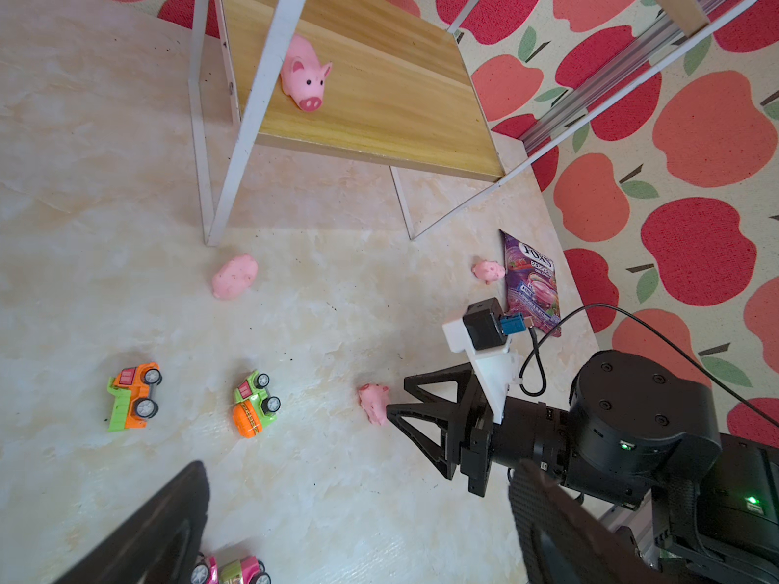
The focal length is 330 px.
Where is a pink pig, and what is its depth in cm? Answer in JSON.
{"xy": [305, 74], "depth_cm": 23.0}
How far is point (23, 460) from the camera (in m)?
0.23
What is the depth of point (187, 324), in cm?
31.1
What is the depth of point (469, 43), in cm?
56.4
